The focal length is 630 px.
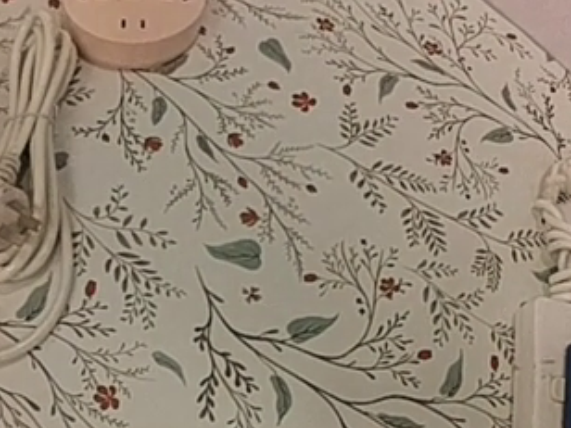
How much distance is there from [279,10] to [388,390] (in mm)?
291

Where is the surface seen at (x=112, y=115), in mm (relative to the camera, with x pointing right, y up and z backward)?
(-111, 64, -395)

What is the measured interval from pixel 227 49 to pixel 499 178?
0.219 meters

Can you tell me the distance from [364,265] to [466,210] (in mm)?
93

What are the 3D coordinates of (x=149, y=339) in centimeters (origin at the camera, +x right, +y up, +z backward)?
(-7.5, -6.8, -33.8)

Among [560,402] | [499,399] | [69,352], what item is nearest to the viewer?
[69,352]

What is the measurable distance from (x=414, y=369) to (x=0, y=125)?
30.0 cm

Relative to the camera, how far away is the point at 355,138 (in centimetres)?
43.1

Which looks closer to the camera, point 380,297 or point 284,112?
point 380,297

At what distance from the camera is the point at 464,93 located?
47.8cm

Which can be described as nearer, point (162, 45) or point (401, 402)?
point (401, 402)

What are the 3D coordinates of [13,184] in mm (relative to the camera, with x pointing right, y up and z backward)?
(-153, 19, -335)

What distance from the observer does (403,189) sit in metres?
0.422

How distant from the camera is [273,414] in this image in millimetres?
335

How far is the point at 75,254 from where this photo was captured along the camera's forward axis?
349 millimetres

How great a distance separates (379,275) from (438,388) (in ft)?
0.260

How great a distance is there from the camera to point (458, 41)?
1.656 feet

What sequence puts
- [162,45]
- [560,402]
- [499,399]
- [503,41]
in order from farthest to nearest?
1. [503,41]
2. [162,45]
3. [499,399]
4. [560,402]

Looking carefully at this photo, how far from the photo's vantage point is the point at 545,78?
20.23 inches

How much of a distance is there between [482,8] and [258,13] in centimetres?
21.2

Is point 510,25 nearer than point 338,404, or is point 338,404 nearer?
point 338,404

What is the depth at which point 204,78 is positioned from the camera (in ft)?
1.394

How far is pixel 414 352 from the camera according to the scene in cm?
37.1
